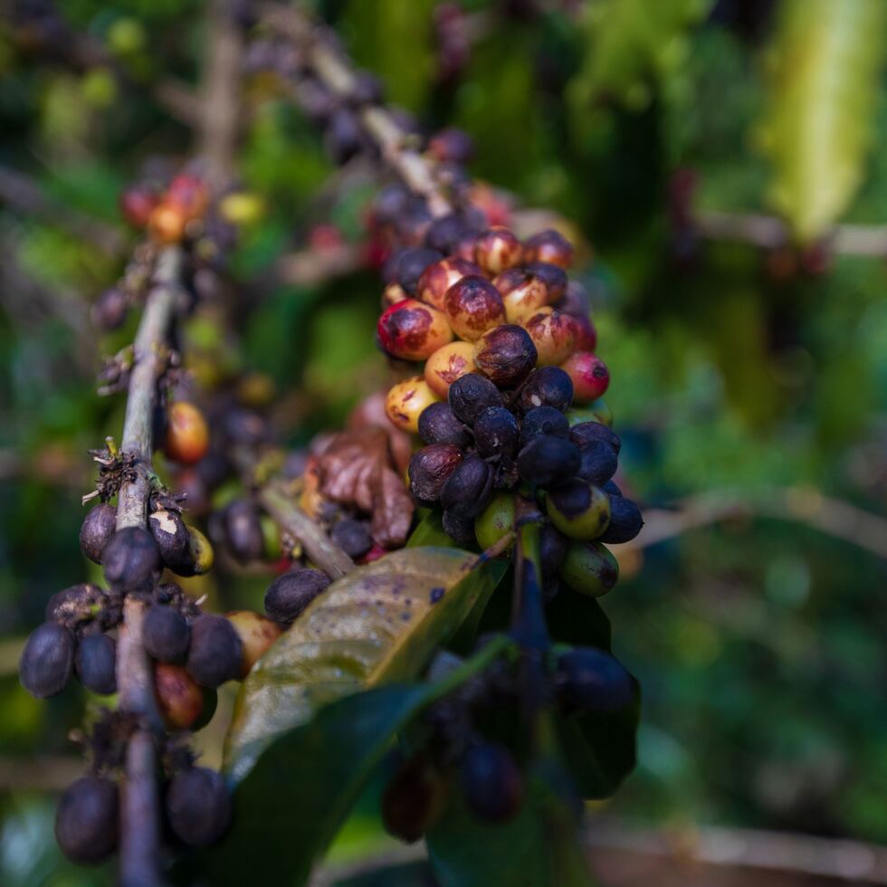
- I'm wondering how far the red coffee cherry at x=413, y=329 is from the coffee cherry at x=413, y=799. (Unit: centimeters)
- 9.7 centimetres.
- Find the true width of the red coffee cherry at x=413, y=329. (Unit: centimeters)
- 1.2 centimetres.
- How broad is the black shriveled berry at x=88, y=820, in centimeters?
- 1.0 centimetres.
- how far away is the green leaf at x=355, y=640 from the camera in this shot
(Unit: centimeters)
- 21.9 centimetres.
